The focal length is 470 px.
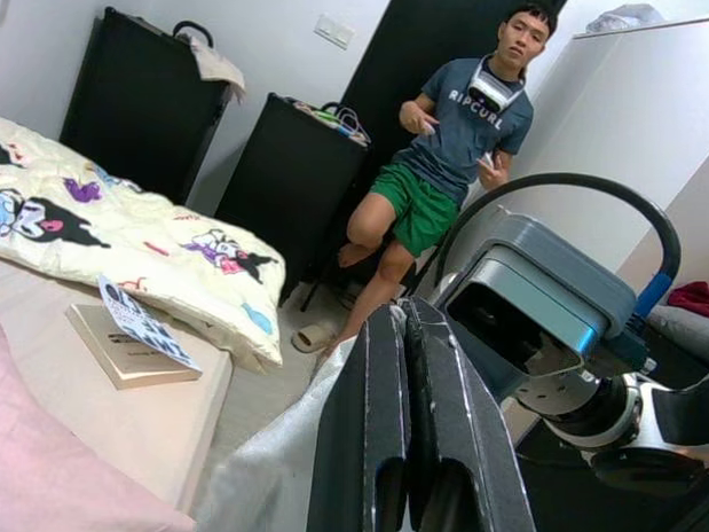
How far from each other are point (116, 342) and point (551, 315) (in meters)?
0.816

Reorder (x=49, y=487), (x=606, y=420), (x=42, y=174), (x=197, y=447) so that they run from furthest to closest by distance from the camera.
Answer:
(x=42, y=174) → (x=197, y=447) → (x=49, y=487) → (x=606, y=420)

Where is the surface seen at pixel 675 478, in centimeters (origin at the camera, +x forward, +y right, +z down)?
(29.5, 20.5, 13.6)

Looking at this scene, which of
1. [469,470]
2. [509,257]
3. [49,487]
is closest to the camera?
[469,470]

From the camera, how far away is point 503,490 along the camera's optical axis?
0.061 m

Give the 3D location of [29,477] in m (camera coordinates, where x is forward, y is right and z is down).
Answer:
(0.406, -0.280, 0.182)

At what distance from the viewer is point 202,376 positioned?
0.861 meters

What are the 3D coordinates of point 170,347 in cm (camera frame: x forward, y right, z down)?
(83.2, -32.6, 14.5)

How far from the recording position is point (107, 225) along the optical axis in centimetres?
105.8

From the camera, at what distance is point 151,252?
1.069 meters

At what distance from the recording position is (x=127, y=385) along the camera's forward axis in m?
0.746

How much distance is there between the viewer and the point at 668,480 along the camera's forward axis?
0.298m

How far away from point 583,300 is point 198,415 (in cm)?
75.6

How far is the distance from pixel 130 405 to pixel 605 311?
2.458ft

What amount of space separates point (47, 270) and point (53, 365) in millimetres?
222

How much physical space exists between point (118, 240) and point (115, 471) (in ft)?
2.114

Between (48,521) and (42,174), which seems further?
(42,174)

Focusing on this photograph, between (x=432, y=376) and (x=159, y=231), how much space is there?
1.211m

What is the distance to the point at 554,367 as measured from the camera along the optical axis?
0.152 meters

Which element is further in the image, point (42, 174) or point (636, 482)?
point (42, 174)

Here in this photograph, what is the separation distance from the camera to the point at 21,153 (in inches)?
46.11

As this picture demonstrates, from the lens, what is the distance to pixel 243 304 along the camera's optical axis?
1.066 meters
